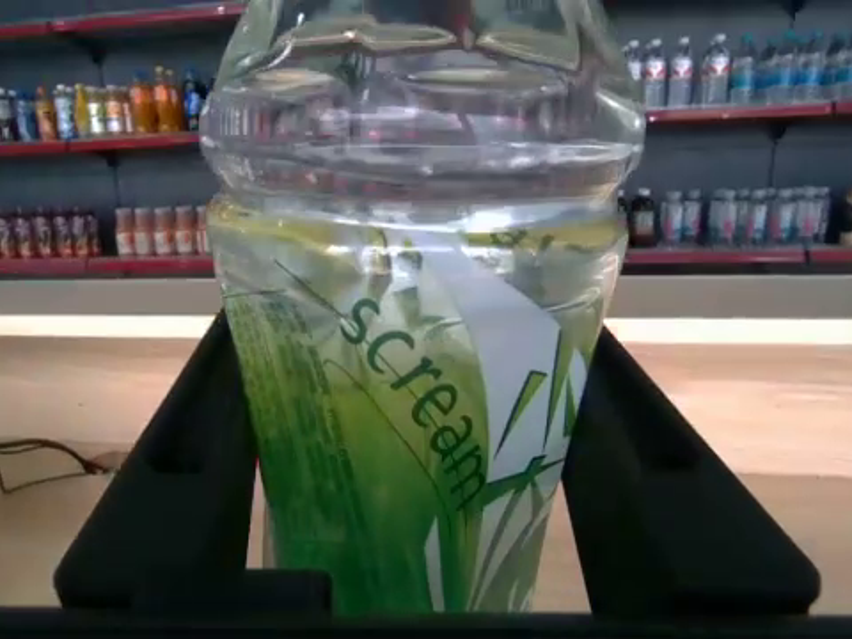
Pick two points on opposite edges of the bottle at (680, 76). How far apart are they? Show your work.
Real span ≈ 21.7 cm
Edge pixels: (680, 38), (680, 107)
Span in pixels = 107 - 38 = 69 px
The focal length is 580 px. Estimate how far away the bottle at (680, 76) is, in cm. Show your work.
Distance = focal length * real span / span in pixels = 580 * 21.7 / 69 = 182.4 cm
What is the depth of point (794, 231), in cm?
188.6
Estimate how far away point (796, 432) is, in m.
0.479
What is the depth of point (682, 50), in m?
1.815
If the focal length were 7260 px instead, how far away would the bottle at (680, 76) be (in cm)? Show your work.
Distance = focal length * real span / span in pixels = 7260 * 21.7 / 69 = 2283.2 cm
